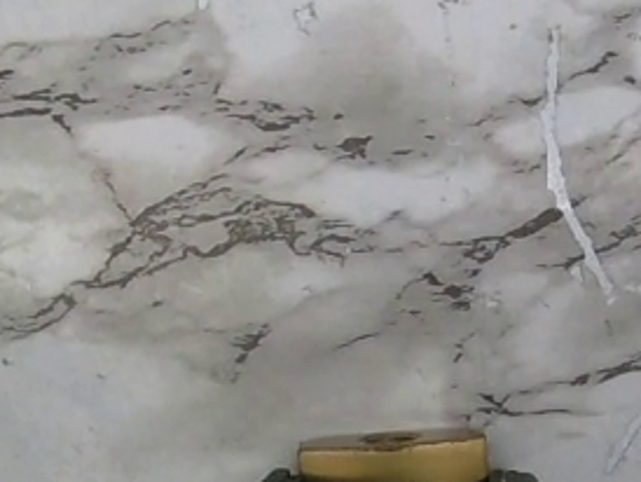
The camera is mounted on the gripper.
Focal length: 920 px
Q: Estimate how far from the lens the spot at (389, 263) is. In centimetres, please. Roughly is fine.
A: roughly 15 cm
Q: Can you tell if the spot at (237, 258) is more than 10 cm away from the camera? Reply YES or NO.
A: YES
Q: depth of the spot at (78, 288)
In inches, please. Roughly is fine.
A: roughly 6 in
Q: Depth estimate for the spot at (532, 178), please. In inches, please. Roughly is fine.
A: roughly 6 in
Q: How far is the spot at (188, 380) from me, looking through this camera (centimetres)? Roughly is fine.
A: roughly 15 cm
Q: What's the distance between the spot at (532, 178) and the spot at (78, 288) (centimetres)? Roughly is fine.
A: roughly 8 cm
